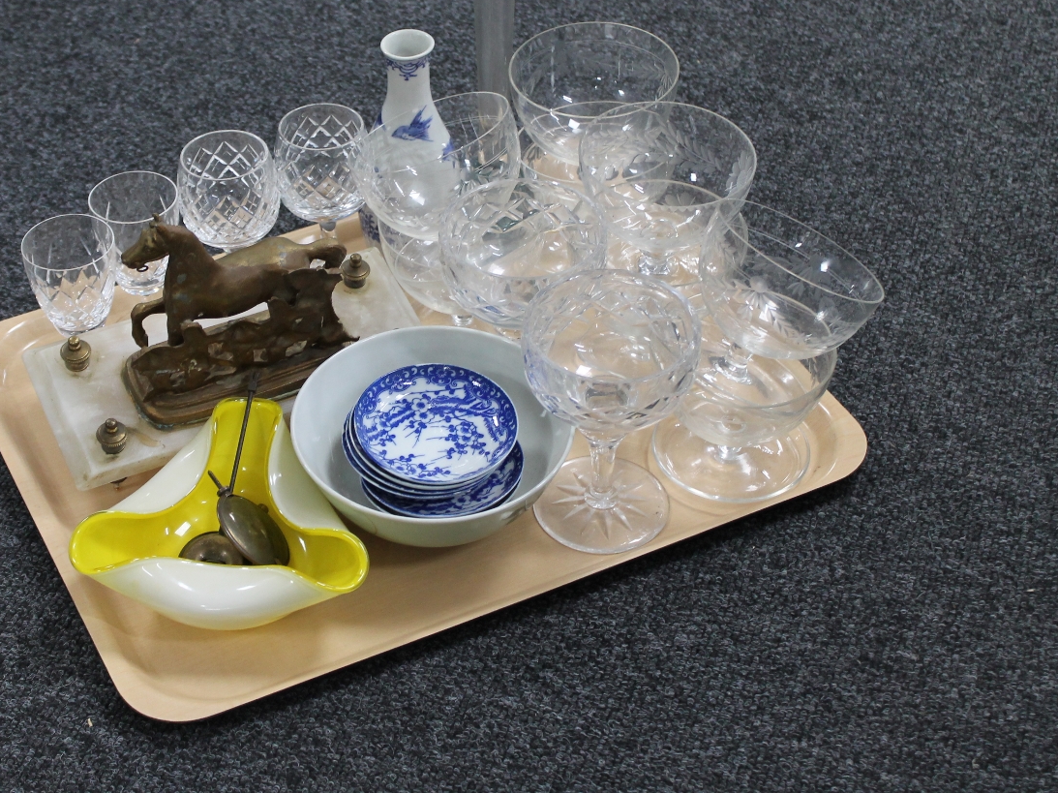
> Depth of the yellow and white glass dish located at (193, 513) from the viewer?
That's 108.2 centimetres.
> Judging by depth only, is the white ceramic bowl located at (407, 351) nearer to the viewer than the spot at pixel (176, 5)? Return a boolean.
true
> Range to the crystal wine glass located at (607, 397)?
Depth: 100.6 centimetres.
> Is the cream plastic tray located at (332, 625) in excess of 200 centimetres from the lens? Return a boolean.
false
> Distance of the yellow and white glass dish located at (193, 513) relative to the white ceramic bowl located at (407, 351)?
~15.9 centimetres
